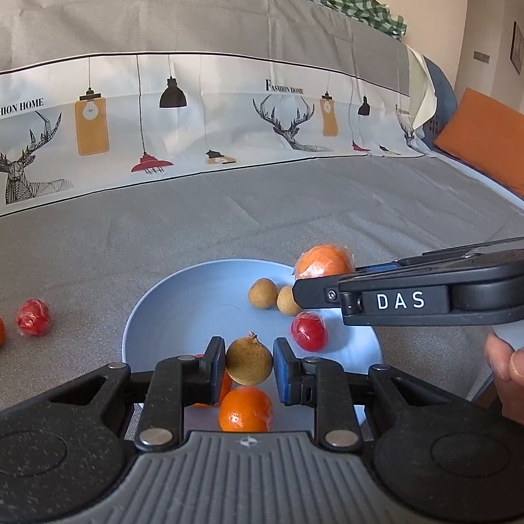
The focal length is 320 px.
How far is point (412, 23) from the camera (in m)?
0.973
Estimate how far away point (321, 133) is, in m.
0.786
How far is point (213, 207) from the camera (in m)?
0.445
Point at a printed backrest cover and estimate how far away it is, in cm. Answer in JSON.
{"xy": [175, 126], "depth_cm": 57.5}
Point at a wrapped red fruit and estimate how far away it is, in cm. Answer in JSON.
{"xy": [32, 318], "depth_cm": 21.5}
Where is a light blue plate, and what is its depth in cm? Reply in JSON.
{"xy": [191, 298], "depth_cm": 28.0}
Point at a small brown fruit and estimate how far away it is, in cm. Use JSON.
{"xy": [249, 358], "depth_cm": 13.8}
